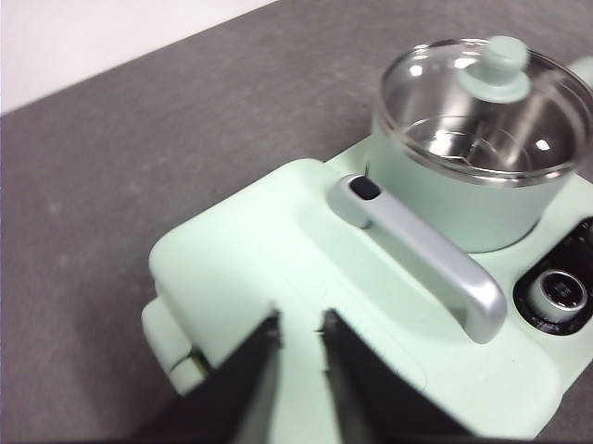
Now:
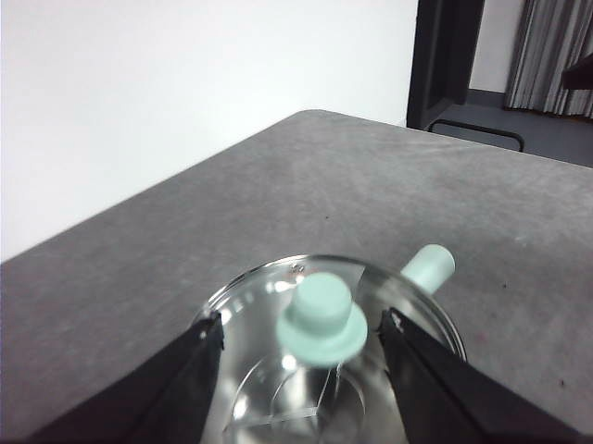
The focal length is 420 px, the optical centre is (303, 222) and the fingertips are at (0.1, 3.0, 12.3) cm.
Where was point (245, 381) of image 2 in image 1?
[410, 130]
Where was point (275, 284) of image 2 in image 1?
[455, 61]
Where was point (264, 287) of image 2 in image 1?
[446, 62]
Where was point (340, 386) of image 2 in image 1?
[474, 152]
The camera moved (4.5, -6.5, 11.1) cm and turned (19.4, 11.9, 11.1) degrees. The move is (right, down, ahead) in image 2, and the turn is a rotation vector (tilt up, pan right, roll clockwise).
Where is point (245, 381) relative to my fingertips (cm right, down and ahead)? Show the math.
In image 1: (410, 130)
Lens distortion: small
Corrected for the turn = (410, 130) rotated by (-19.4, -11.9, -11.1) degrees = (314, 264)
Disparity in y = 264 - 381 = -117 px
Pixels from centre = 264 - 222 = 42 px
Depth = (focal length · move down - pixels from centre · move ahead) / disparity = (420 · (-6.5) - 42 · 11.1) / (-117) = (-2730 - 466.2) / (-117) = -3196.2 / (-117) = 27.3 cm
Right of the camera = (x - centre x) · depth / focal length = (245 - 303) · 27.3 / 420 = -3.8 cm
Down from the camera = (y - centre y) · depth / focal length = (381 - 222) · 27.3 / 420 = 10.3 cm
From the fingertips = (right, down, depth) - fingertips = (-3.8, 10.3, 27.3) - (0.1, 3.0, 12.3) = (-3.9, 7.3, 15.0) cm
If I closed now, would that point be between the fingertips? no
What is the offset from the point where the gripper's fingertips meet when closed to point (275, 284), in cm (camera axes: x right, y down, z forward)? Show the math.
In image 1: (455, 61)
Lens distortion: small
Corrected for the turn = (455, 61) rotated by (-19.4, -11.9, -11.1) degrees = (338, 199)
Disparity in y = 199 - 284 = -85 px
Pixels from centre = 199 - 222 = -23 px
Depth = (focal length · move down - pixels from centre · move ahead) / disparity = (420 · (-6.5) - (-23) · 11.1) / (-85) = (-2730 - (-255.3)) / (-85) = -2474.7 / (-85) = 29.1 cm
Right of the camera = (x - centre x) · depth / focal length = (275 - 303) · 29.1 / 420 = -1.9 cm
Down from the camera = (y - centre y) · depth / focal length = (284 - 222) · 29.1 / 420 = 4.3 cm
From the fingertips = (right, down, depth) - fingertips = (-1.9, 4.3, 29.1) - (0.1, 3.0, 12.3) = (-2.0, 1.3, 16.8) cm
If I closed now, would that point be between the fingertips? no
